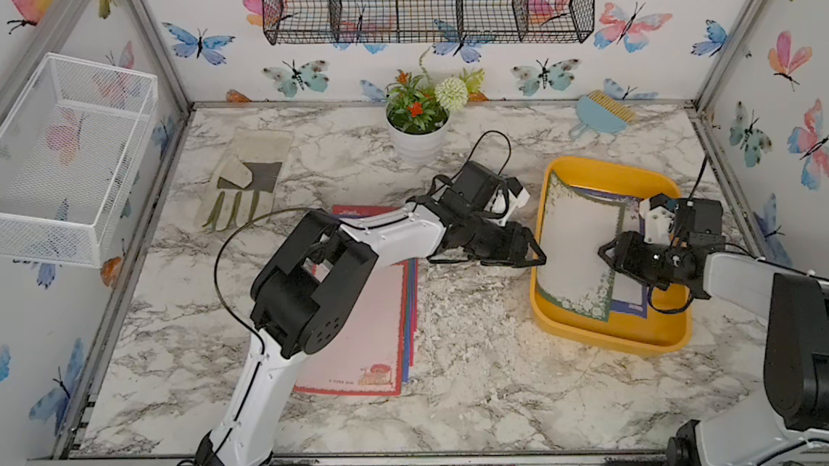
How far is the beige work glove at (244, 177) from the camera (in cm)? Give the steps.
Physical size ≈ 13.4 cm
Edge pixels: (214, 167), (274, 187)
Apparent size = √((274 - 214)² + (187 - 167)²) = 63 px
Focal length ≈ 550 px
Distance from the camera = focal length · physical size / apparent size = 550 · 13.4 / 63 = 117.0 cm
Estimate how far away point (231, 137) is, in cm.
117.4
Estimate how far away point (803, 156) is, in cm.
95.5
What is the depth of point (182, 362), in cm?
87.5
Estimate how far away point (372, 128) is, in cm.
119.3
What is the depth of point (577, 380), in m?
0.86
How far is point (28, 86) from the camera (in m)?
0.70
